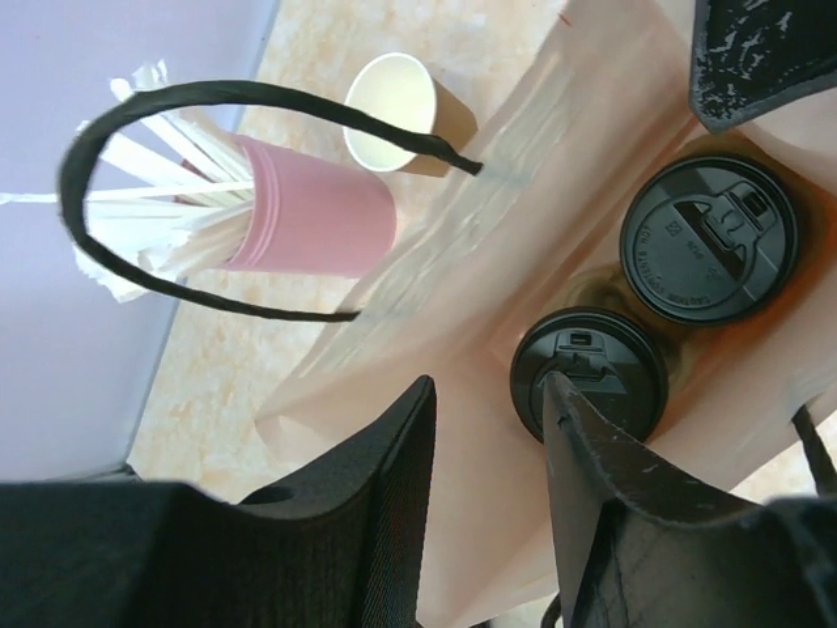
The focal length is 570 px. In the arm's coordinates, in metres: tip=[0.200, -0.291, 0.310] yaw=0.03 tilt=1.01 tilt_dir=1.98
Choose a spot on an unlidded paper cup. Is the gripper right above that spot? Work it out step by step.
Unlidded paper cup: pixel (396, 92)
Spot straight below the gripper: (653, 361)
Offset right in the image ≈ -0.202 m
Offset up in the image ≈ 0.201 m
Image right, in the arm's axes = (cos(yaw), sin(yaw)) = (cos(0.03), sin(0.03)) = (1.000, 0.030)
Image up, in the arm's axes = (-sin(yaw), cos(yaw)) = (-0.030, 1.000)
Move = offset right × image right + offset up × image up = -0.202 × (1.000, 0.030) + 0.201 × (-0.030, 1.000) = (-0.208, 0.195) m
Goal = tip + move = (0.200, -0.291) + (-0.208, 0.195) = (-0.008, -0.096) m
Distance to move = √((-0.208)² + 0.195²) = 0.285 m
Lined up (within 0.02 m)? 0.285 ≥ 0.02, so no
